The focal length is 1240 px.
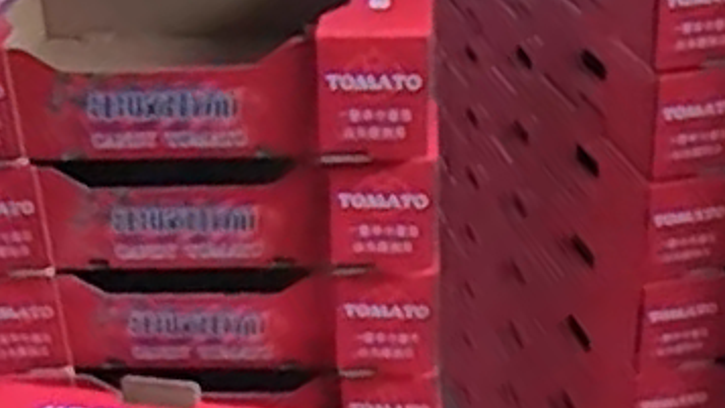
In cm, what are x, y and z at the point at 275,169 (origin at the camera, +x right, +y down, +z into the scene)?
(-6.8, -2.7, 95.8)

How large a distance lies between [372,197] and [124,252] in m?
0.207

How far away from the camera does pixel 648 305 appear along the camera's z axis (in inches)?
46.39

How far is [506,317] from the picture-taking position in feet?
5.639

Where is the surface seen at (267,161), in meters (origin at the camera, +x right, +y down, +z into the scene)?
(-0.074, -0.033, 0.955)

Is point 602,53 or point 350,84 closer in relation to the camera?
point 350,84

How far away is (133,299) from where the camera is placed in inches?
40.49

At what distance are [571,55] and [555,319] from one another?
31.7 cm

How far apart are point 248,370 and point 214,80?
0.876 feet

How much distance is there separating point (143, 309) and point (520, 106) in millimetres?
751

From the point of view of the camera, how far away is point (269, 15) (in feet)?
3.934

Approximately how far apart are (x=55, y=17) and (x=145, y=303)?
0.963 ft

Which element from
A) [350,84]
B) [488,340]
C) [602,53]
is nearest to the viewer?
[350,84]

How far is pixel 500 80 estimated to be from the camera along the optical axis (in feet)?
5.610

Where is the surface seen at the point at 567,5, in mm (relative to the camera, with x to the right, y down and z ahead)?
(211, -205, 1286)

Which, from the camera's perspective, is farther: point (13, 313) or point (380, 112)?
point (13, 313)

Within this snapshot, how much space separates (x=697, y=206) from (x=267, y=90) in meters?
0.453

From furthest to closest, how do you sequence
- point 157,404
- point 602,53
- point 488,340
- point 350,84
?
1. point 488,340
2. point 602,53
3. point 157,404
4. point 350,84

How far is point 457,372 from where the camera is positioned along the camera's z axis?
1987mm

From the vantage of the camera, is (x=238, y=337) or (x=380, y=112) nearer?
(x=380, y=112)

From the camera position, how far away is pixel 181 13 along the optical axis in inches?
46.75

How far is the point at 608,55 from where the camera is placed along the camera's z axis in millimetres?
1177

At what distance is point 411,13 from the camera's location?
36.63 inches
